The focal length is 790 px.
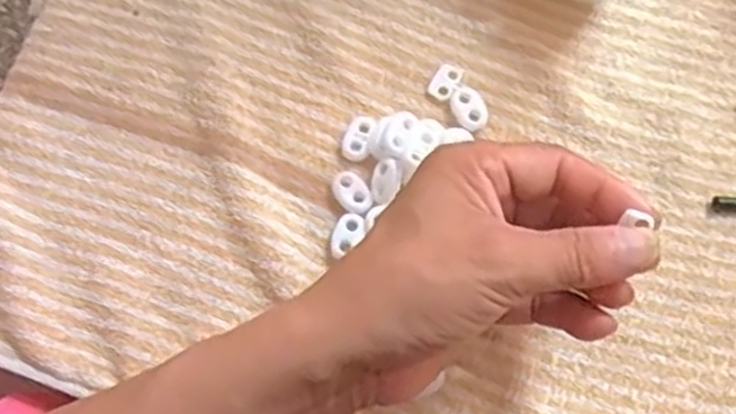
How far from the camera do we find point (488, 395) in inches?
13.84

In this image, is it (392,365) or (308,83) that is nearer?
(392,365)

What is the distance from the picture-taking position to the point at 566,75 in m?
0.394

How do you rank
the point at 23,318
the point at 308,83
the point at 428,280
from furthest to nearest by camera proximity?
the point at 308,83, the point at 23,318, the point at 428,280

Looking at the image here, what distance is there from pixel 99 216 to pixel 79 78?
7.4cm

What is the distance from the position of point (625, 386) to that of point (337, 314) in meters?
0.153

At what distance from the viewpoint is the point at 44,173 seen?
1.237 ft

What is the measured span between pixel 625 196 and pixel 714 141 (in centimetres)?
11.1

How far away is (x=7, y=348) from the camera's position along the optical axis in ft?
1.158

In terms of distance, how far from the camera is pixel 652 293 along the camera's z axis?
36.3cm

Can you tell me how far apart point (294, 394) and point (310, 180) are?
12.7cm

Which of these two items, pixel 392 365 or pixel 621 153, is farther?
pixel 621 153

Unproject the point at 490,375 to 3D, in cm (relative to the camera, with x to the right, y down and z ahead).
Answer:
(5.4, 7.4, 35.1)

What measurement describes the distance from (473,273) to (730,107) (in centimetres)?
20.0

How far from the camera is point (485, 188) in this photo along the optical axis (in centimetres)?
29.6

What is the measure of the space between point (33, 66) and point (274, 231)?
15.1 centimetres

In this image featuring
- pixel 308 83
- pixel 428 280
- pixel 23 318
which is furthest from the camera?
pixel 308 83

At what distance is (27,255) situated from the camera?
1.187ft

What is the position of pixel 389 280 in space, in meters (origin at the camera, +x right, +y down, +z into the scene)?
(0.008, 0.025, 0.272)

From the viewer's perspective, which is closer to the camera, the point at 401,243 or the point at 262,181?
the point at 401,243

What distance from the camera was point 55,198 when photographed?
0.374m

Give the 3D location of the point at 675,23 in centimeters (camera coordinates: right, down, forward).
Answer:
(15.5, -9.3, 40.2)

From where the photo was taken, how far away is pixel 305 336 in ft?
0.896
